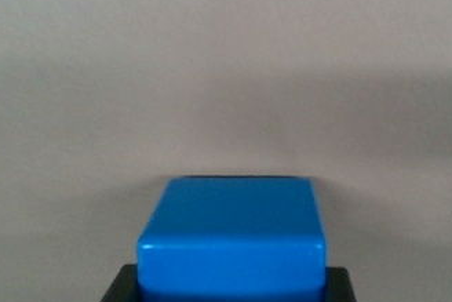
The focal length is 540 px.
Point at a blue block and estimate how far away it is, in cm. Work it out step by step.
Location: (232, 246)
Edges: (139, 286), (323, 286)
Size in pixels = 323 − 139 = 184 px
Real size ≈ 5.0 cm
Depth = focal length × real size ÷ size in pixels = 540 × 5.0 ÷ 184 = 14.7 cm
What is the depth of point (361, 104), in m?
0.19
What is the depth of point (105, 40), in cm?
18.4
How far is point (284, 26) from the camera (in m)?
0.18
